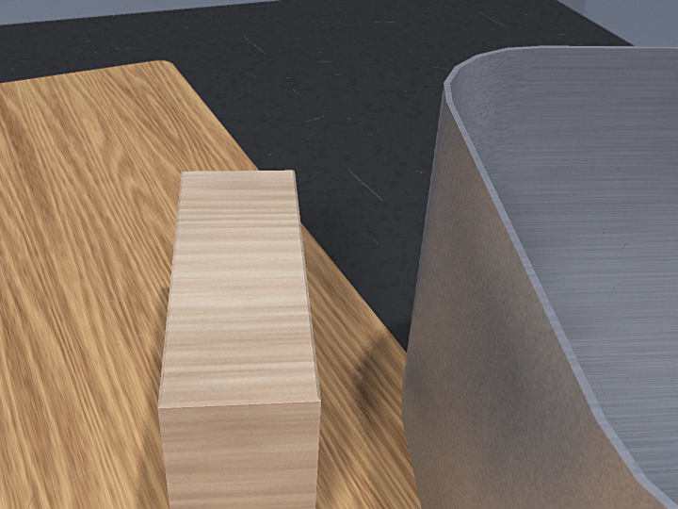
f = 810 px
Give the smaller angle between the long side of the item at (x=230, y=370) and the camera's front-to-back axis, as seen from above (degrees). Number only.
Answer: 8
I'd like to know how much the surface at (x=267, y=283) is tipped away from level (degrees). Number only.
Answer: 0
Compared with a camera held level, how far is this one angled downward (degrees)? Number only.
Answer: 37
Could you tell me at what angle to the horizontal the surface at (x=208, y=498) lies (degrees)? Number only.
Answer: 90
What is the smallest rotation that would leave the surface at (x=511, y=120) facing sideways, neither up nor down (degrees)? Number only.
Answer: 0
